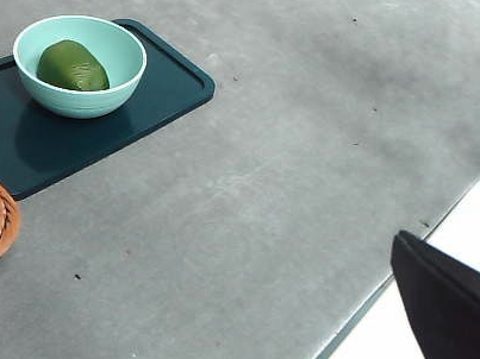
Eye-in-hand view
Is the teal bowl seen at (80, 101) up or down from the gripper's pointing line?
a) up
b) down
b) down
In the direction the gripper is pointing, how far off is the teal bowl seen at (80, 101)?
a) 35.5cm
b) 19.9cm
a) 35.5cm
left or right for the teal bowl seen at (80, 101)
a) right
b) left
b) left
